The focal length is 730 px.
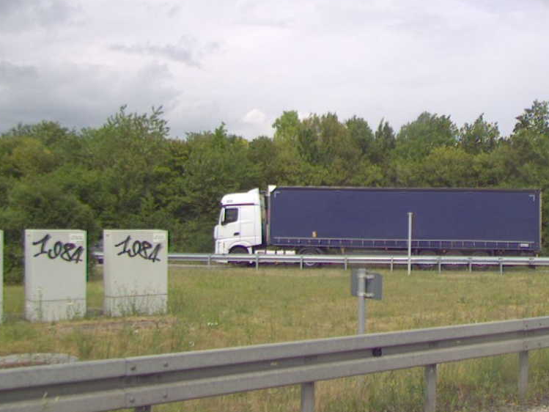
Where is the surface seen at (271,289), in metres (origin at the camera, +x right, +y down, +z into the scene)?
(-0.04, 2.44, 22.19)

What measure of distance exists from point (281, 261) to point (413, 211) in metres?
9.42

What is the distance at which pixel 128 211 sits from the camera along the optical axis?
49.2 metres

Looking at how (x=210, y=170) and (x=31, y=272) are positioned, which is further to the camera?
(x=210, y=170)

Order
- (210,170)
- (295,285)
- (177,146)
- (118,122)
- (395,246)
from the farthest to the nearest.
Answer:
(118,122) > (177,146) > (210,170) > (395,246) > (295,285)

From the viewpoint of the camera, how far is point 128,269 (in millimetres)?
16306

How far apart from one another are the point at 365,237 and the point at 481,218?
578cm

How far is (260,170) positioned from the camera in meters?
47.5

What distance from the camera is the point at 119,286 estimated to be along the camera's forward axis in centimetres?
1616

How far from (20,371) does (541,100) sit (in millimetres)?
45270

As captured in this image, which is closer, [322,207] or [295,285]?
[295,285]

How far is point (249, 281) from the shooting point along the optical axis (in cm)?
2563

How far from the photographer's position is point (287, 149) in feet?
154

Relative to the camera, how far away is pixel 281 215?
3660cm

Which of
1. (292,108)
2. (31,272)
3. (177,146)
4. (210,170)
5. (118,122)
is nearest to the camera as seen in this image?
(31,272)

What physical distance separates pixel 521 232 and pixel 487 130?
103ft

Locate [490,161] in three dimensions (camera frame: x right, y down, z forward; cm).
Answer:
(1421, -281, 4655)

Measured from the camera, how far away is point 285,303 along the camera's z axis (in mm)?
17063

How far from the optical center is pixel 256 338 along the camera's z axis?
11.8 metres

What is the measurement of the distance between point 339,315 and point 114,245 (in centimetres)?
510

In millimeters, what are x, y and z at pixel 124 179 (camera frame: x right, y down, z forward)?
(-9635, -1590, 48988)

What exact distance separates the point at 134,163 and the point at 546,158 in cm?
2671

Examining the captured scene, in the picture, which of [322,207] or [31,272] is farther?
[322,207]
